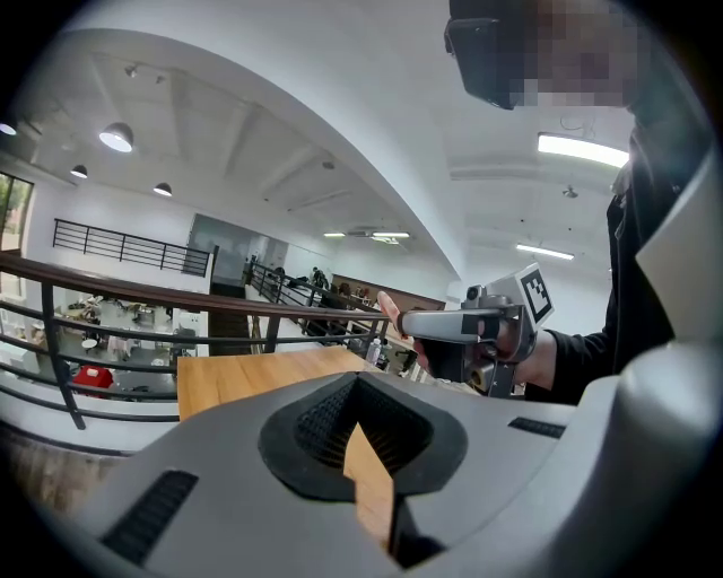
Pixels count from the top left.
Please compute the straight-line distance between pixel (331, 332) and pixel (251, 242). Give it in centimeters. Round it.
Approximately 438 centimeters.

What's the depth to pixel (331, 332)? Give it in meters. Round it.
Approximately 2.44 meters.

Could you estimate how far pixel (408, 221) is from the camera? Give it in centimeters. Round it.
Approximately 167 centimeters.

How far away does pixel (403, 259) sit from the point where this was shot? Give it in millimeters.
Approximately 4860 millimeters.

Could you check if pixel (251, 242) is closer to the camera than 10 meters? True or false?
True.

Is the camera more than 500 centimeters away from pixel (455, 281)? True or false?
False.

